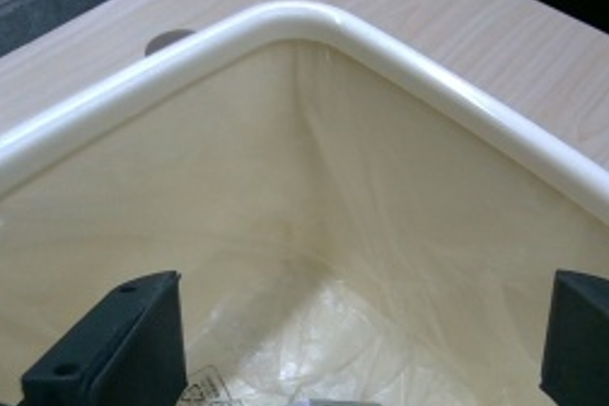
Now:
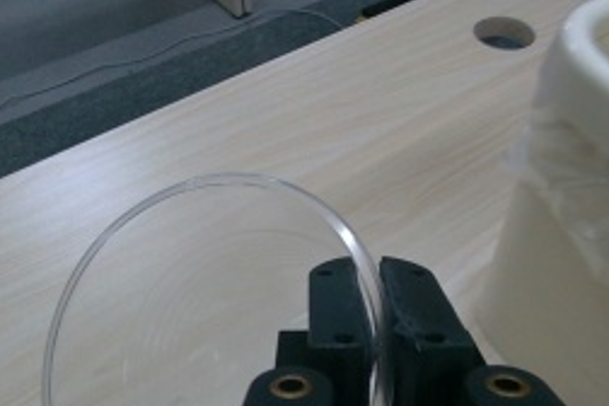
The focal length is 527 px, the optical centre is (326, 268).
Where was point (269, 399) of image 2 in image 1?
on the gripper
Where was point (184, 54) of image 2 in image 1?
out of view
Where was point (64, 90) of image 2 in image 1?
out of view
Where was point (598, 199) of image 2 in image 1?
out of view
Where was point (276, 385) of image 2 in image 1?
on the gripper
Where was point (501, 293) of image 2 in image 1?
out of view
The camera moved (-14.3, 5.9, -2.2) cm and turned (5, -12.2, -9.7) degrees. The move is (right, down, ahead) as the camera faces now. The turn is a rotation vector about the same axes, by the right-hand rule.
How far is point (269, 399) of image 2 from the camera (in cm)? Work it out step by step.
Same point in image 1: it moves with the camera, so can't triangulate
Depth: about 6.9 cm
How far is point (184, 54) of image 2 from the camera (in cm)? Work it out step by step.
Same point in image 1: out of view, so can't triangulate
Depth: about 156.8 cm
